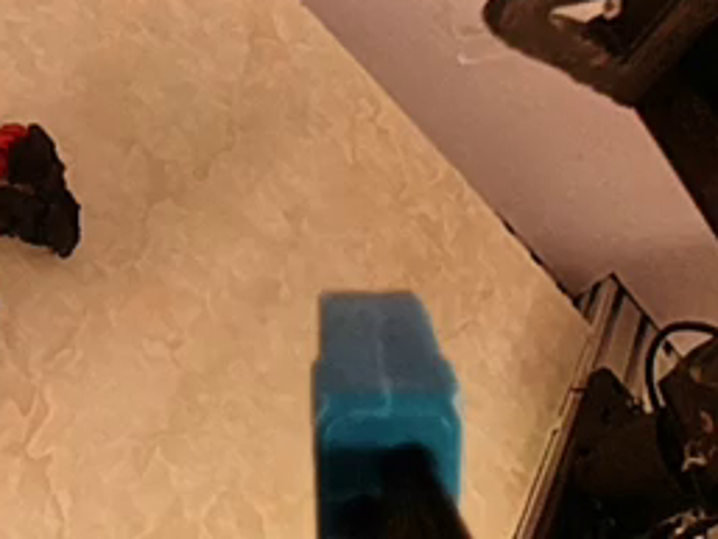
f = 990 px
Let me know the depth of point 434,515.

approx. 56 millimeters

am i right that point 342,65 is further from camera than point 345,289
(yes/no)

yes

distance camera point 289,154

approx. 545 millimeters

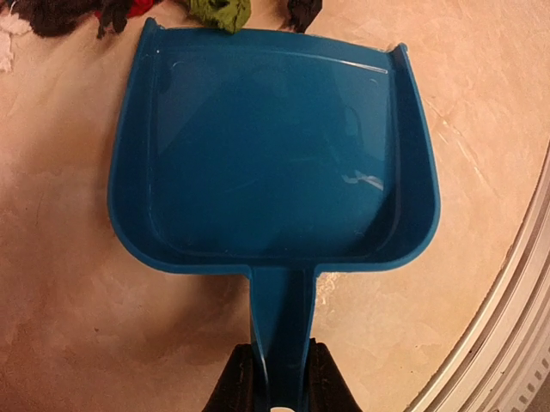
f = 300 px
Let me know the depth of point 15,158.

approx. 109 millimeters

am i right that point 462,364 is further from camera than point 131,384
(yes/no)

yes

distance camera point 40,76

approx. 112 millimeters

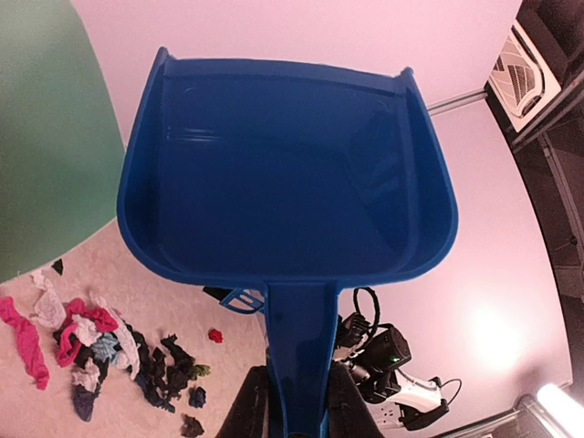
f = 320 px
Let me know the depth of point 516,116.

approx. 2280 millimeters

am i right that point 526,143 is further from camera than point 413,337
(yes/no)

yes

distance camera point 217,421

approx. 561 millimeters

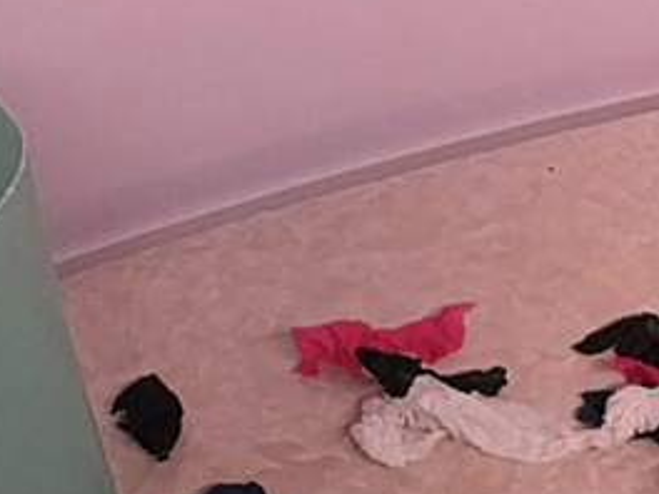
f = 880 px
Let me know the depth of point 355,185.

approx. 684 millimeters

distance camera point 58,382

approx. 301 millimeters

